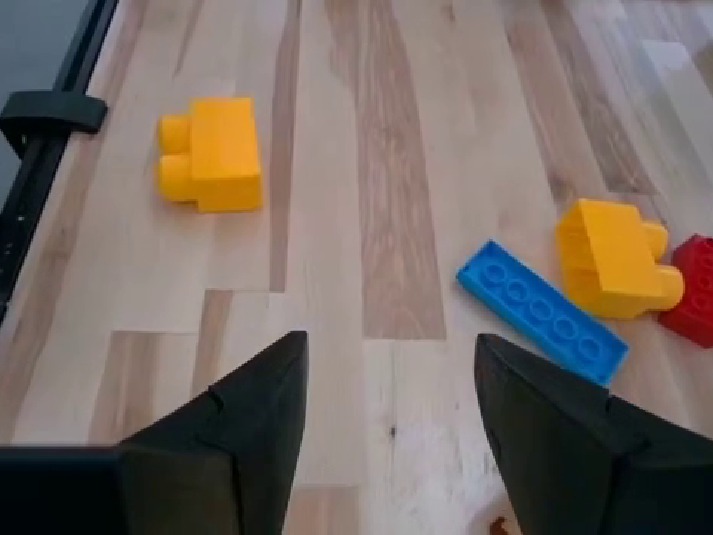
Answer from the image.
<question>Tell me the sideways distance I'd have to cover to line up with the blue block near (580, 344). Use metres. Use a full sentence.</question>
<answer>Measured left/right from the fingertips, the blue block near (580, 344) sits 0.116 m to the right.</answer>
<question>how far is the yellow block near (620, 287) off the gripper centerline, left or right? Use metres. Use a full sentence.</question>
<answer>The lateral move that lines the hand up with the yellow block near (620, 287) is 0.139 m to the right.</answer>
<question>How far should the hand move laterally to line up with the red block near (701, 318)? Use metres. Use a full sentence.</question>
<answer>The lateral shift required before the jaws line up with the red block near (701, 318) is 0.191 m to the right.</answer>
